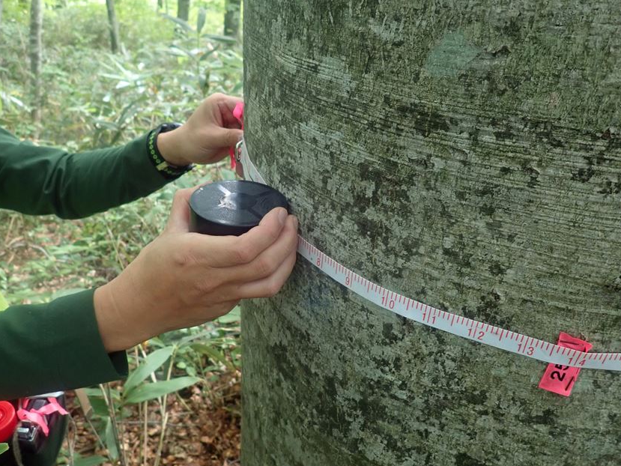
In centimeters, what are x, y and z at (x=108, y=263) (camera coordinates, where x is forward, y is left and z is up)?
(332, 133, -20)

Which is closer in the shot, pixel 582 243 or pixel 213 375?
pixel 582 243

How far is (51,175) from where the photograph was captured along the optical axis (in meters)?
1.74

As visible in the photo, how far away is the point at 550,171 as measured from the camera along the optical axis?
1.93 feet

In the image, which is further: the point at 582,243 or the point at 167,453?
the point at 167,453

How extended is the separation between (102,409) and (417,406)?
1.53 metres

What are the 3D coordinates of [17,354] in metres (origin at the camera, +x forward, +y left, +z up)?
(0.95, 0.55, -0.23)

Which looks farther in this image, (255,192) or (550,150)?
(255,192)

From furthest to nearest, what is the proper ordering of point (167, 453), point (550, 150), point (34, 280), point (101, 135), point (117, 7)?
point (117, 7)
point (101, 135)
point (34, 280)
point (167, 453)
point (550, 150)

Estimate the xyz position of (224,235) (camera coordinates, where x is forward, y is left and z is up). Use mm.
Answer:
(825, 139, -4)

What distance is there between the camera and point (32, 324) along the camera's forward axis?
3.10ft

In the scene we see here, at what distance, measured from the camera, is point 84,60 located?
318 inches

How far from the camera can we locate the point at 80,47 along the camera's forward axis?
382 inches

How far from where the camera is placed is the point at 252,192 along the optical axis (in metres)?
0.88

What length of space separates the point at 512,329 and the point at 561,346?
0.06m

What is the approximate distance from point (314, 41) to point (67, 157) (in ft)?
4.60

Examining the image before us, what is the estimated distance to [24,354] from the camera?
946 millimetres

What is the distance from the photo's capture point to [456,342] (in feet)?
2.31

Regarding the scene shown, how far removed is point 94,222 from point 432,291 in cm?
351

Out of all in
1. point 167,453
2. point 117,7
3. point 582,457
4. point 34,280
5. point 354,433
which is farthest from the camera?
point 117,7

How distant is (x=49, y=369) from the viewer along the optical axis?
952 mm

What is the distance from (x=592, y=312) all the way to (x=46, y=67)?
8057 mm

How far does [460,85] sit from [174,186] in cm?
307
